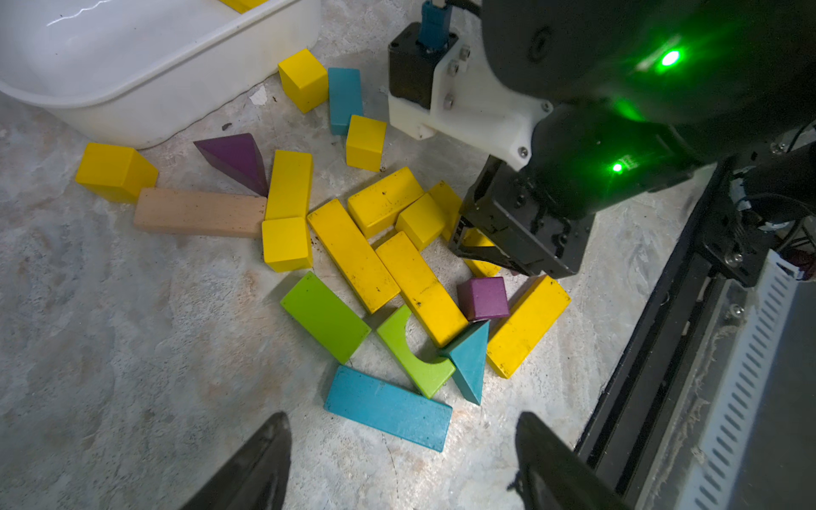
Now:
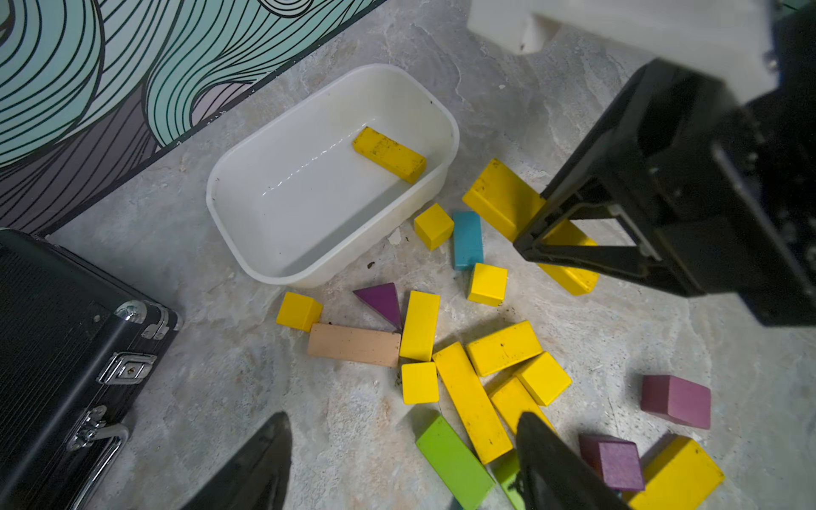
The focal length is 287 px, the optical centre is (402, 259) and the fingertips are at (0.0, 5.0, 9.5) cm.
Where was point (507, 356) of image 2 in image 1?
[390, 203]
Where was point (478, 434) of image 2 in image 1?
[364, 285]
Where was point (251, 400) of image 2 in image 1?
[46, 292]
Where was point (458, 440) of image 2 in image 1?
[332, 293]
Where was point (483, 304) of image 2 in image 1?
[364, 170]
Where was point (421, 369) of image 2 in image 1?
[287, 223]
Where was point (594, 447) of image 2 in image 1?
[468, 286]
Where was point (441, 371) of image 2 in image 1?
[316, 231]
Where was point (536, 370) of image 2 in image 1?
[417, 212]
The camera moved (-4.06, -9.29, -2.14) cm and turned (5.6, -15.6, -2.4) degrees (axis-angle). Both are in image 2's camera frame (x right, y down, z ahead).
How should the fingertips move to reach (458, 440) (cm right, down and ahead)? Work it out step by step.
Match in image 1: (332, 293)
Lens distortion: small, but non-square pixels can throw off triangulation
Depth by eye ≈ 22.9 cm
Right of the camera ≈ 4.4 cm
Down from the camera ≈ 13.5 cm
From the fingertips = (right, down, depth) - fingertips = (4.4, 13.5, 22.9) - (0.0, 5.0, 9.5) = (4.4, 8.5, 13.4) cm
Between the fingers? no
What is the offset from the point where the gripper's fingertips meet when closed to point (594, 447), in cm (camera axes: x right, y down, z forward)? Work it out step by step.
Match in image 1: (468, 286)
Lens distortion: small, but non-square pixels can throw off triangulation
Depth by eye ≈ 22.5 cm
Right of the camera ≈ 15.1 cm
Down from the camera ≈ 13.8 cm
From the fingertips = (right, down, depth) - fingertips = (15.1, 13.8, 22.5) - (0.0, 5.0, 9.5) = (15.1, 8.8, 13.0) cm
Between the fingers? no
